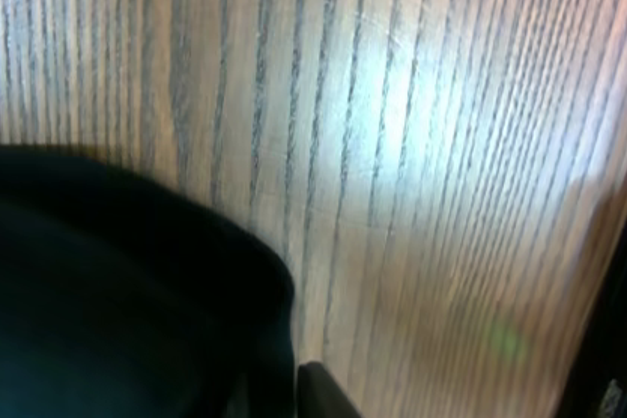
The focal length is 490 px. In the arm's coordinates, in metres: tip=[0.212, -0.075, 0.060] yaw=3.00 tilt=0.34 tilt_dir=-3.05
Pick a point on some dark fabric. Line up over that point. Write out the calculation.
Dark fabric: at (42, 310)
Where the gripper would land: (204, 254)
Offset right in the picture ~ -0.048 m
Offset up in the picture ~ -0.013 m
Picture right, in the arm's axes = (cos(yaw), sin(yaw)) = (cos(3.00), sin(3.00)) = (-0.990, 0.141)
Picture up, in the arm's axes = (-sin(yaw), cos(yaw)) = (-0.141, -0.990)
Move = offset right * picture right + offset up * picture up = -0.048 * (-0.990, 0.141) + (-0.013) * (-0.141, -0.990) = (0.049, 0.006) m
Target = tip + move = (0.212, -0.075) + (0.049, 0.006) = (0.261, -0.069) m
Length of the move = sqrt(0.049**2 + 0.006**2) = 0.049 m
Already lined up (within 0.02 m)? 0.049 >= 0.02, so no
